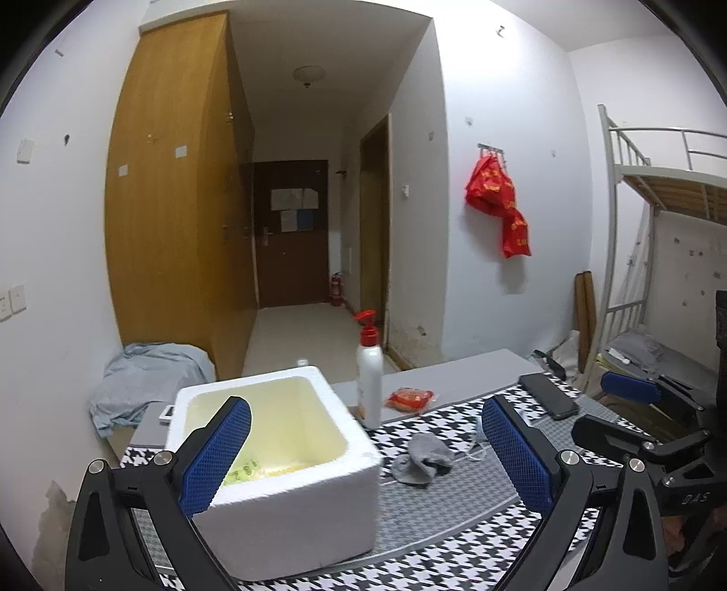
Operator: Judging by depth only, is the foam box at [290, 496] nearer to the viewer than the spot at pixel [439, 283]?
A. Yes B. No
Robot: A. Yes
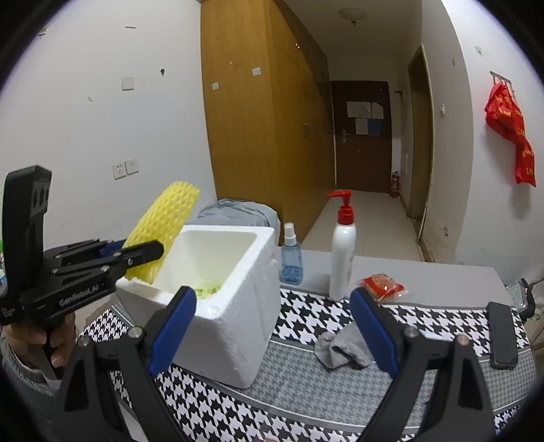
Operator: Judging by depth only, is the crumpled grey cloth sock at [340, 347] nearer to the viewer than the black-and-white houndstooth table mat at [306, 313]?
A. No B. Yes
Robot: B. Yes
